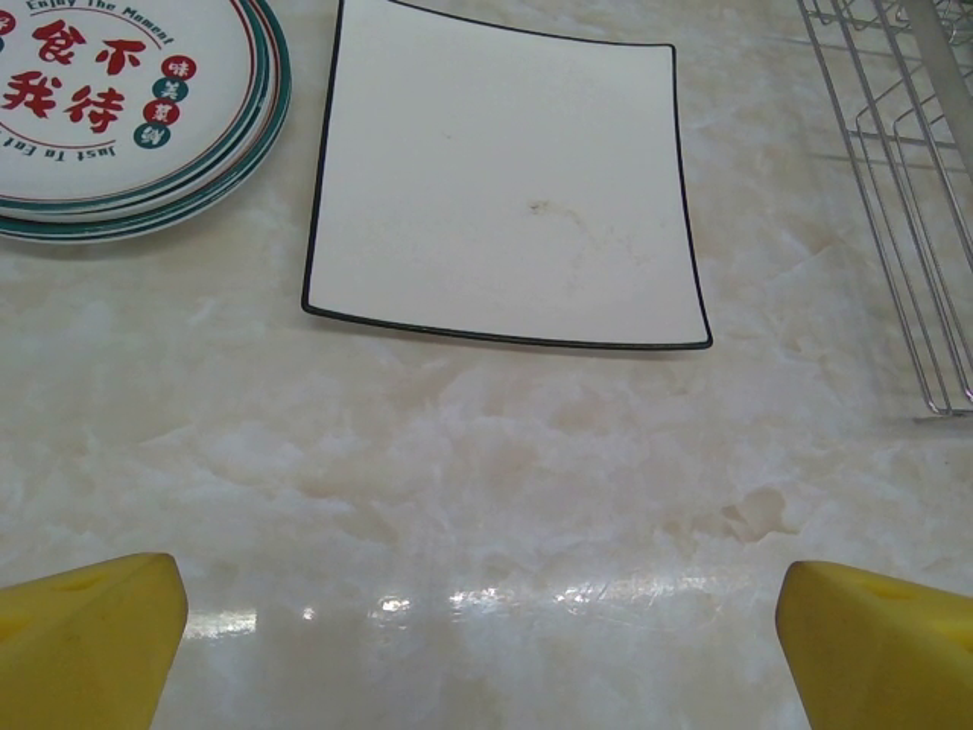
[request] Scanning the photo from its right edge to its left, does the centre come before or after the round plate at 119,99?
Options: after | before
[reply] before
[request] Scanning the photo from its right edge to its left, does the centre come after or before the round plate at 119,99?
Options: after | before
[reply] before
